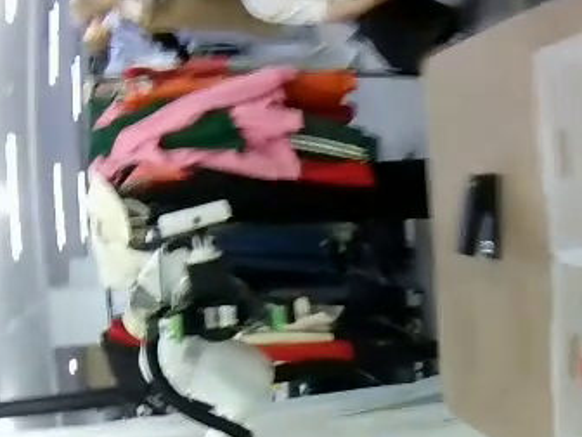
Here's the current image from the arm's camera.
- In this picture, how far from the camera is point (456, 371)? No need to be exact.
- 3 ft.
- Tell me how far it is between point (210, 403) and point (446, 87).
A) 2 ft
B) 3 ft
C) 10 ft
D) 6 ft
- A
- Where along the depth axis is point (77, 276), counting from the camera?
A) 20 ft
B) 30 ft
C) 13 ft
- A
- Going by depth from the camera, is point (276, 110) the nearer one relative to point (446, 87)?
A) No
B) Yes
- A
- which of point (328, 137) and point (210, 403) does the camera see from farther away
A) point (210, 403)
B) point (328, 137)
- B
- Tell me the distance between the camera and point (219, 4).
A) 9 ft
B) 5 ft
- A
